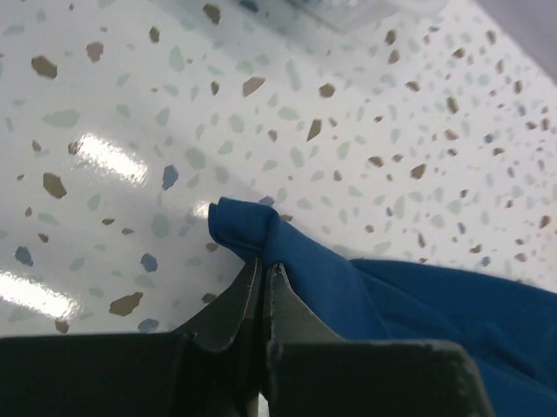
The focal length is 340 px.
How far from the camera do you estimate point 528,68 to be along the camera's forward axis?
469 mm

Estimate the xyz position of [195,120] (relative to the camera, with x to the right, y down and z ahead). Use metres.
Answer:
(-0.078, -0.080, 0.298)

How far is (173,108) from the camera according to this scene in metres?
0.29

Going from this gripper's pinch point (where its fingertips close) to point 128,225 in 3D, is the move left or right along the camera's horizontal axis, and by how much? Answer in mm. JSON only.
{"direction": "left", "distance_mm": 118}

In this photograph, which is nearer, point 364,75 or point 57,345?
point 57,345

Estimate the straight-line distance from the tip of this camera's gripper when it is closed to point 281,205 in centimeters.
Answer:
17.7

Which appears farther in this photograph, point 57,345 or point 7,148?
point 7,148

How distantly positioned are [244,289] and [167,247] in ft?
0.65

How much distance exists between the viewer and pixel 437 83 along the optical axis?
1.328ft

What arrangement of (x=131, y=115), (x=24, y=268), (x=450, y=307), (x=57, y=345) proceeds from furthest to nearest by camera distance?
1. (x=450, y=307)
2. (x=131, y=115)
3. (x=24, y=268)
4. (x=57, y=345)

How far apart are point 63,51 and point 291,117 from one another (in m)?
0.20

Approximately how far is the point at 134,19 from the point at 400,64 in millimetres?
280

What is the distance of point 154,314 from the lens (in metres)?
0.28

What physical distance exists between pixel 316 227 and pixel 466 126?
245 mm

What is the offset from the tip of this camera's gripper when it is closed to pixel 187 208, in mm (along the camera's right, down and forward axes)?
(-75, -27, 142)

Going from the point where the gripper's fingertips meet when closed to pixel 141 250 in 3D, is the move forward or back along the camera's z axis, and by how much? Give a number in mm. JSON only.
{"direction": "forward", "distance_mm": 127}

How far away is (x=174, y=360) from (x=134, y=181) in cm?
27.0

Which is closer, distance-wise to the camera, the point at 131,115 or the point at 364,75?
the point at 131,115

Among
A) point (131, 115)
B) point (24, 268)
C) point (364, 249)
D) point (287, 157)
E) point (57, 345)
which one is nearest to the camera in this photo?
point (57, 345)

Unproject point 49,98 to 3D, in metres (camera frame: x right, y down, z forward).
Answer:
(-0.181, -0.087, 0.258)

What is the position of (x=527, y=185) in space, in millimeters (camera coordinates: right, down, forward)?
(330, -35, 454)

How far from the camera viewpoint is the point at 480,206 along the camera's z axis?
1.375 ft

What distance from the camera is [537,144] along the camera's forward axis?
18.34 inches

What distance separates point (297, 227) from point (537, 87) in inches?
16.54

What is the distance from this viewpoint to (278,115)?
32.7cm

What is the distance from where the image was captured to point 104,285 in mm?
264

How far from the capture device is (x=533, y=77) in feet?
1.55
